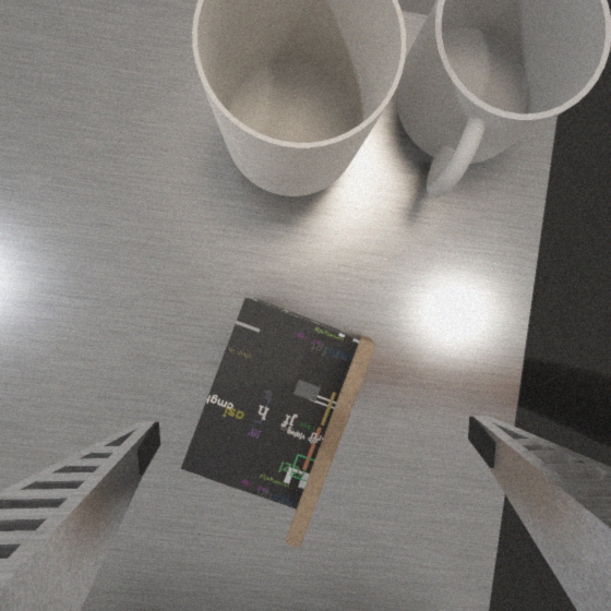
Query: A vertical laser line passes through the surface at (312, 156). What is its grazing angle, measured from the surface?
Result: about 0 deg
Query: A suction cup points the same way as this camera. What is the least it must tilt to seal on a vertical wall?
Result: about 86 deg
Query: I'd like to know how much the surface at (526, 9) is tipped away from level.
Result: about 90 deg
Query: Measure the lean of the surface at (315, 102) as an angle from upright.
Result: about 90 deg
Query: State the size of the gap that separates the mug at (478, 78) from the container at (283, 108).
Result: about 0.024 metres
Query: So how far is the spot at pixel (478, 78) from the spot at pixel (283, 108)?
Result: about 0.129 metres
